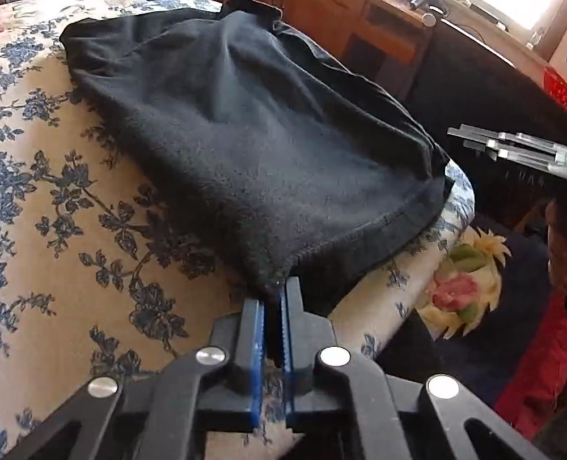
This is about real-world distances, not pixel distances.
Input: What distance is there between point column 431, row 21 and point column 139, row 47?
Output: 61.3 centimetres.
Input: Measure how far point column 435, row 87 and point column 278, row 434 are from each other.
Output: 77.5 centimetres.
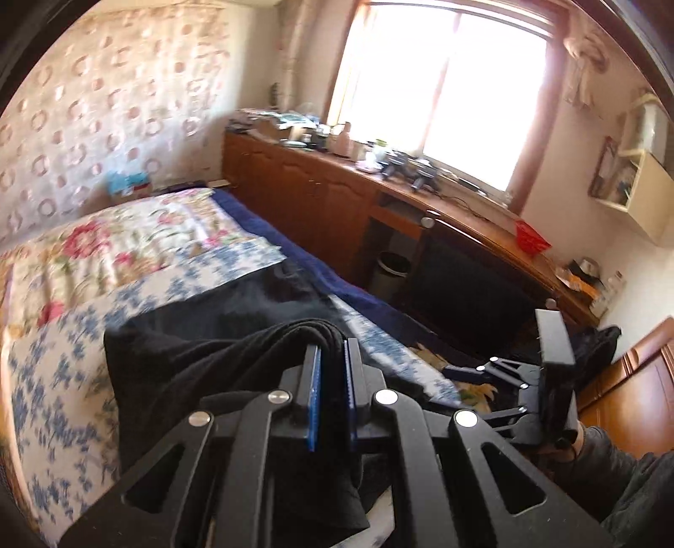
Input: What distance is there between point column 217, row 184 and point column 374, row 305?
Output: 184.0 centimetres.
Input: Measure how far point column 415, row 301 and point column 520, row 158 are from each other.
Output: 113.3 centimetres.
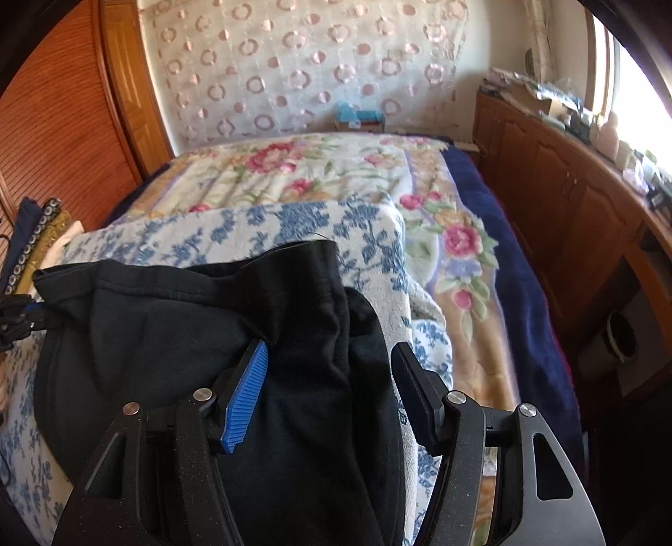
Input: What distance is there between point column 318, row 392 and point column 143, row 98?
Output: 240.7 centimetres.
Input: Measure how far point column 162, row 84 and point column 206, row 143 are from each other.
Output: 72.6 centimetres.
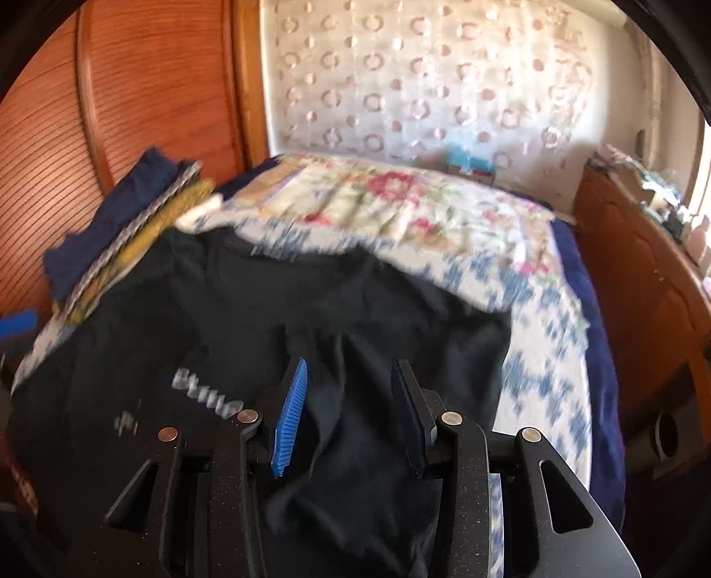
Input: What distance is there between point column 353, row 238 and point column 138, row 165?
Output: 36.5 centimetres.
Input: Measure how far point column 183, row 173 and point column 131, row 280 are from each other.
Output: 18.2 centimetres.
